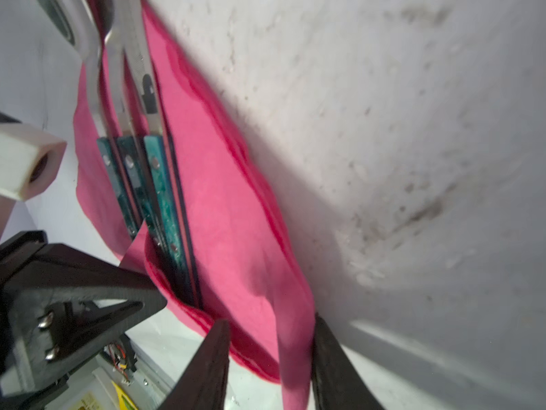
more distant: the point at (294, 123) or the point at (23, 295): the point at (23, 295)
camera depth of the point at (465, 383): 7cm
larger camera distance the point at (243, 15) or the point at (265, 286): the point at (265, 286)
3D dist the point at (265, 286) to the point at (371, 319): 4cm
